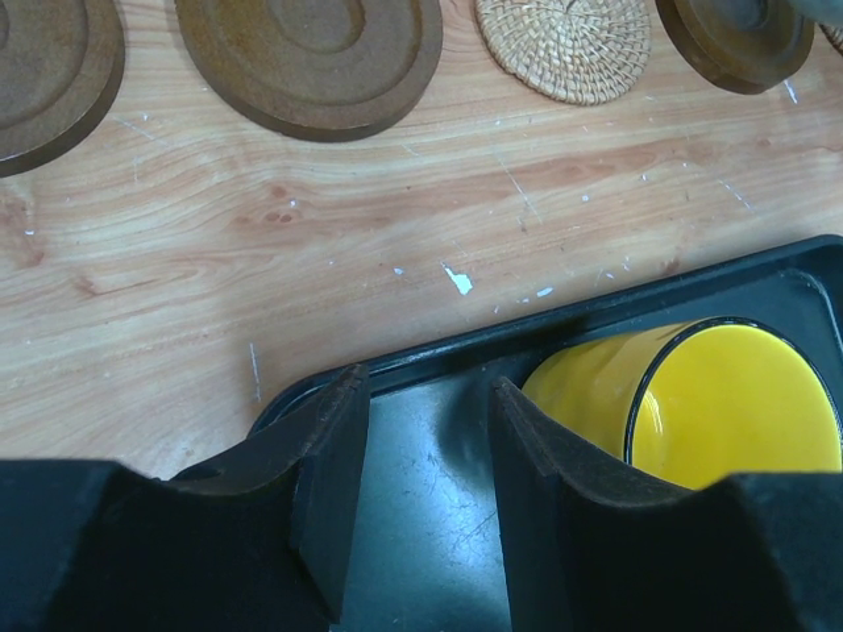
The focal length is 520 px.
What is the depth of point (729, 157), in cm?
28.7
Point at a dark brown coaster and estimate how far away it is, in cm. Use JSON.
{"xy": [329, 69], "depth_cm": 21.1}
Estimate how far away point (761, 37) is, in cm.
29.2
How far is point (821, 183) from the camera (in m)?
0.307
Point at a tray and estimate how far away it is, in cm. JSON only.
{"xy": [426, 572], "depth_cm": 20.6}
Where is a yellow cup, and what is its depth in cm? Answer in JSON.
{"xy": [698, 402], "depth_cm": 21.7}
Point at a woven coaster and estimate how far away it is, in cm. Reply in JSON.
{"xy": [581, 52], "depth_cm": 25.5}
